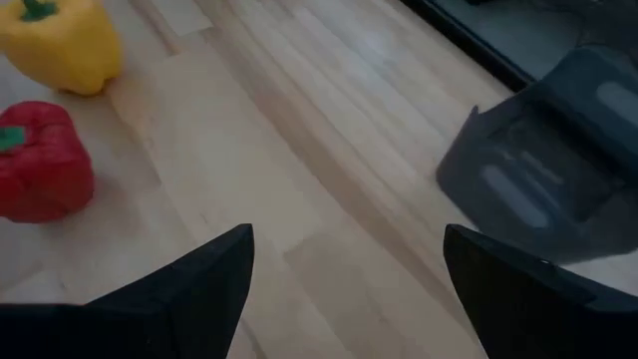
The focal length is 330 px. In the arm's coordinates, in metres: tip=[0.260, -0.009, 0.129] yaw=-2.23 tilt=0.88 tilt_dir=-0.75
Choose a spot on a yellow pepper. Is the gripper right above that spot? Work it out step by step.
Yellow pepper: pixel (58, 36)
Going straight down, the gripper lands at: (315, 304)
Gap right in the image ≈ -0.202 m
Gap up in the image ≈ 0.176 m
Image right, in the arm's axes = (cos(yaw), sin(yaw)) = (cos(-2.23), sin(-2.23)) = (-0.612, -0.790)
Image up, in the arm's axes = (-sin(yaw), cos(yaw)) = (0.790, -0.612)
Move = gap right × image right + gap up × image up = -0.202 × (-0.612, -0.790) + 0.176 × (0.790, -0.612) = (0.263, 0.052) m
Goal = tip + move = (0.260, -0.009) + (0.263, 0.052) = (0.523, 0.043) m
Length of the move = √(0.263² + 0.052²) = 0.268 m
Lined up (within 0.02 m)? 0.268 ≥ 0.02, so no
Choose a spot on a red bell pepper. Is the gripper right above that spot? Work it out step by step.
Red bell pepper: pixel (45, 161)
Going straight down, the gripper lands at: (315, 304)
Gap right in the image ≈ -0.168 m
Gap up in the image ≈ 0.067 m
Image right, in the arm's axes = (cos(yaw), sin(yaw)) = (cos(-2.23), sin(-2.23)) = (-0.612, -0.790)
Image up, in the arm's axes = (-sin(yaw), cos(yaw)) = (0.790, -0.612)
Move = gap right × image right + gap up × image up = -0.168 × (-0.612, -0.790) + 0.067 × (0.790, -0.612) = (0.156, 0.092) m
Goal = tip + move = (0.260, -0.009) + (0.156, 0.092) = (0.416, 0.083) m
Length of the move = √(0.156² + 0.092²) = 0.181 m
Lined up (within 0.02 m)? 0.181 ≥ 0.02, so no
